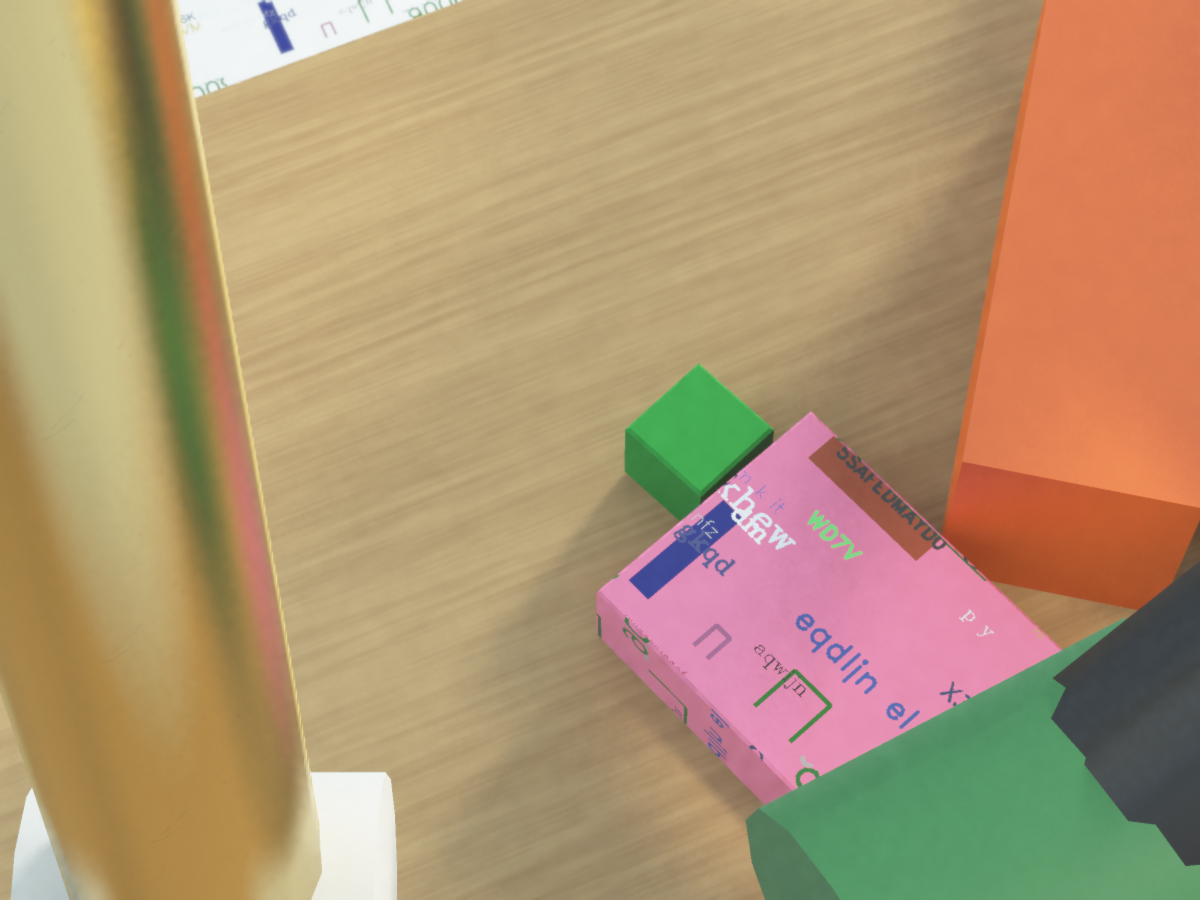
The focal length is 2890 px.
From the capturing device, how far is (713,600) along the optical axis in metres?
0.693

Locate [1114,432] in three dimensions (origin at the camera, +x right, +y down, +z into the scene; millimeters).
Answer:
(120, -4, 673)

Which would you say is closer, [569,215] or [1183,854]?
[1183,854]

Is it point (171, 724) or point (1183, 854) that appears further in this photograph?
point (1183, 854)

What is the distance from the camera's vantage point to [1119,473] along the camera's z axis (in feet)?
2.192

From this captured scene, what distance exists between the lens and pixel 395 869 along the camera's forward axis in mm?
574

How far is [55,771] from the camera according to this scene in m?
0.460

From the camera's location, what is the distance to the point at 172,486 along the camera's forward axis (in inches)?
15.69

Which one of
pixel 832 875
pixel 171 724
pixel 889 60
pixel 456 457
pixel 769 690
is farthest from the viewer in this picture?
pixel 889 60

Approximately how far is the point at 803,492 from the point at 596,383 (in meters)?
0.073

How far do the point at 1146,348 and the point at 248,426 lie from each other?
1.040ft

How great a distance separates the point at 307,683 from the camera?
714 mm

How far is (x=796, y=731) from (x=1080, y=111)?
0.169m

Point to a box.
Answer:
(810,616)

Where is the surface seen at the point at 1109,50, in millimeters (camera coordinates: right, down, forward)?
(126, -99, 719)

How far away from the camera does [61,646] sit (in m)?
0.423

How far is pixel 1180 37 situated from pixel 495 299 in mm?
188

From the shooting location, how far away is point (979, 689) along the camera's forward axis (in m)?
0.683
